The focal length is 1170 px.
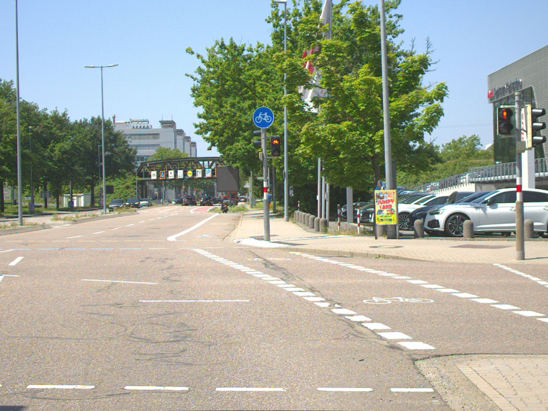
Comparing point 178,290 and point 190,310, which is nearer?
point 190,310

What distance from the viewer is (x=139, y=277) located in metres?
19.3

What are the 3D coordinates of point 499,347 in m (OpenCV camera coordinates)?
(2.08, 1.31, 10.90)

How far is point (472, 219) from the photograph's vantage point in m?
32.7

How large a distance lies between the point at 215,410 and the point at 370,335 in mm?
4100

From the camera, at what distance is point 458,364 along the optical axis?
990 cm

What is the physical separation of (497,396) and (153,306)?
6.99 meters

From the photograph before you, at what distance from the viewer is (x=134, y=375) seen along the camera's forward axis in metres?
9.19

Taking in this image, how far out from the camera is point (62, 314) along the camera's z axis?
13525 millimetres

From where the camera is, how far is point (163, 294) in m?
15.9

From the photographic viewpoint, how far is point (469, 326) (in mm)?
12348

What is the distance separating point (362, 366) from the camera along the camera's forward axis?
9.62 meters

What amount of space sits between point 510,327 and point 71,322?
468 cm

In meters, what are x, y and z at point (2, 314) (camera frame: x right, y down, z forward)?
(-3.14, 1.25, 13.52)

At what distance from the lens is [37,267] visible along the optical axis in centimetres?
2193

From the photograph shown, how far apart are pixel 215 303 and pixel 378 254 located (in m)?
10.7

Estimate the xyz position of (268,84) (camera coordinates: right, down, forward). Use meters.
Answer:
(-0.35, -7.11, 69.41)

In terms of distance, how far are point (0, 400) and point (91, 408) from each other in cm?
75

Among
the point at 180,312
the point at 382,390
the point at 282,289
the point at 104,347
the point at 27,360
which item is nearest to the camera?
the point at 382,390

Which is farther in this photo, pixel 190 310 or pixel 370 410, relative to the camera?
pixel 190 310

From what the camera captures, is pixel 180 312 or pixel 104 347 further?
pixel 180 312

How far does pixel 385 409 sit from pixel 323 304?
258 inches

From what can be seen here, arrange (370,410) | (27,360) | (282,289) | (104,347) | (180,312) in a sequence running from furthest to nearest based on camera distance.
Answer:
(282,289) → (180,312) → (104,347) → (27,360) → (370,410)
